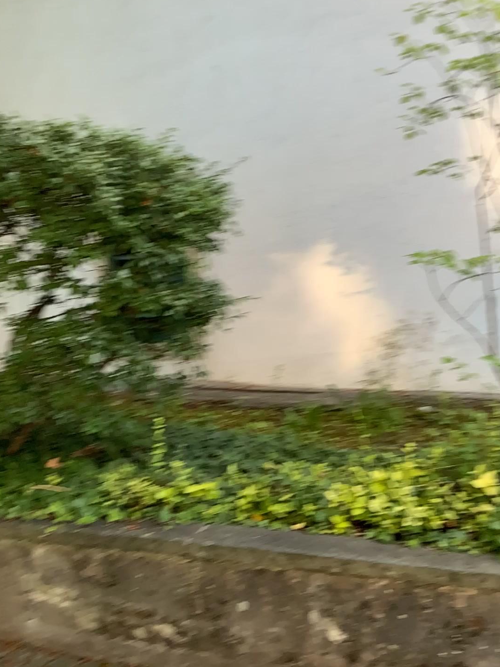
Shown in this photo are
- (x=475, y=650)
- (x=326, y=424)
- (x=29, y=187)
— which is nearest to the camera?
(x=475, y=650)

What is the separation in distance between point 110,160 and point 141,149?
0.41ft

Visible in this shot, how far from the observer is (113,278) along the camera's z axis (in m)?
2.71

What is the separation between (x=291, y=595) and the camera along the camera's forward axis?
93.9 inches

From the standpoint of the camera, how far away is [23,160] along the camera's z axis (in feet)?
9.12

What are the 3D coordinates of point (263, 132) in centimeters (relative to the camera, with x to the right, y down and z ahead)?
(7, -100, 362)

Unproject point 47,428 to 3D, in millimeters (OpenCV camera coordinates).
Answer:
(-912, 425, 3347)

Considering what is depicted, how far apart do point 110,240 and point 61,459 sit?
1.04 metres

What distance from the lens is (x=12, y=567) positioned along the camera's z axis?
2.84 m

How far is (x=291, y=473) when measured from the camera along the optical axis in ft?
9.07

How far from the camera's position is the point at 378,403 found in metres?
4.11

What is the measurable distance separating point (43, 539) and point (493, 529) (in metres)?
1.61

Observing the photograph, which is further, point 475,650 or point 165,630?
point 165,630

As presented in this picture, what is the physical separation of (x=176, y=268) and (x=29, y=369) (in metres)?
0.91

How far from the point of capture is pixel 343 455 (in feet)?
9.58

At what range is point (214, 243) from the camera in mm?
2833

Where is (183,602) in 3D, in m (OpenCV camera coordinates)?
(-0.23, 0.91, 2.55)

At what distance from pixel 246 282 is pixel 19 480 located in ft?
3.97

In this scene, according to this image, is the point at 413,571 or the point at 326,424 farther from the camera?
the point at 326,424

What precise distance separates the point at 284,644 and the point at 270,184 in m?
2.12

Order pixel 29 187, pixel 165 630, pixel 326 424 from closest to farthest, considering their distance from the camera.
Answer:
pixel 165 630 < pixel 29 187 < pixel 326 424

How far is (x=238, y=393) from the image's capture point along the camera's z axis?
4213mm
